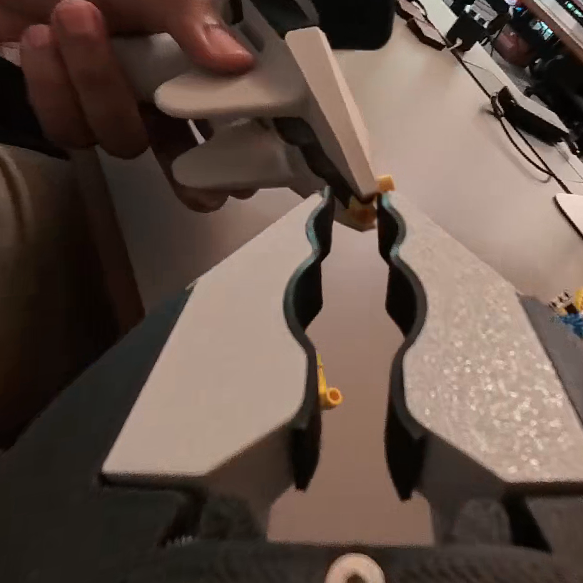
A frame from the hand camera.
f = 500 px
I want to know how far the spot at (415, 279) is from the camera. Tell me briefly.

About 9.7cm.

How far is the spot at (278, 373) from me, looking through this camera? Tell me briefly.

Roughly 8.1cm.

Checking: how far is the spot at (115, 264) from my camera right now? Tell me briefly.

23.7cm or so.

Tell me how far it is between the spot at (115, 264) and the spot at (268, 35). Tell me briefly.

Estimated: 12.3cm.

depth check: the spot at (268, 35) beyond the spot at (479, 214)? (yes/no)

no

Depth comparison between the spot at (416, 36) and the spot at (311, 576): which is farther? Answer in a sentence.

The spot at (416, 36) sits farther back.

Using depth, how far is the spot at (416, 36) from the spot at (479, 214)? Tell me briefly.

Best guess: 38.0cm.

